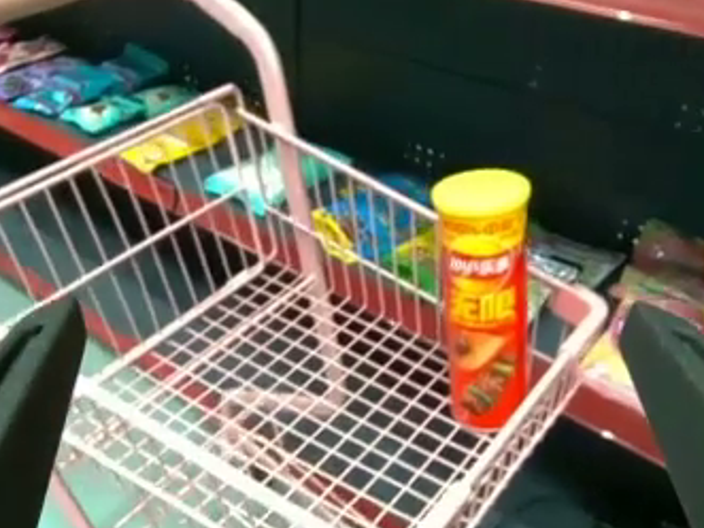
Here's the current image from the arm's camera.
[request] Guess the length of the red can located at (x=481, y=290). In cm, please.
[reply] 22
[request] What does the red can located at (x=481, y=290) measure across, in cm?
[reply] 6
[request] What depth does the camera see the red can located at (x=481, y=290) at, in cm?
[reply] 51
